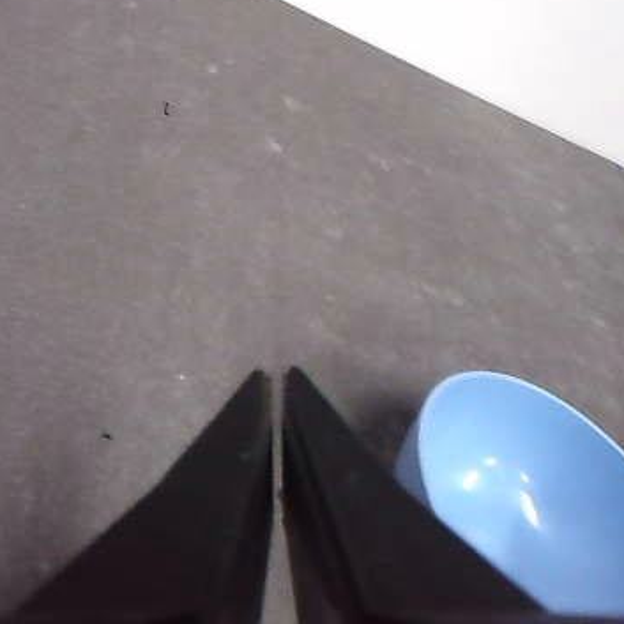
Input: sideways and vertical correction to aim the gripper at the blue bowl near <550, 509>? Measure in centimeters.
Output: Right: 11.9 cm / down: 18.3 cm.
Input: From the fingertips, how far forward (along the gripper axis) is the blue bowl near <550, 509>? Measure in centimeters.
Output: 18.2 cm.
